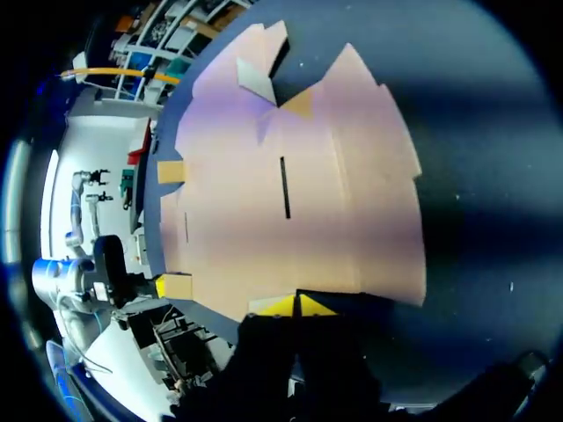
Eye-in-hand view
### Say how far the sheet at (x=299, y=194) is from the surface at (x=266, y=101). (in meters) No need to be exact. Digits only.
0.10

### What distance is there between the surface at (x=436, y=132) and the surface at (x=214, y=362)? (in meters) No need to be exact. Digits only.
3.27

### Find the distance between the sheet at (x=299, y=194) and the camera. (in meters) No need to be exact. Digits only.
0.12

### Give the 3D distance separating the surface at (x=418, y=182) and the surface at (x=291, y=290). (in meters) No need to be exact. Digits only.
0.10

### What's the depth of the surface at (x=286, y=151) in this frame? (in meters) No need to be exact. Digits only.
0.12

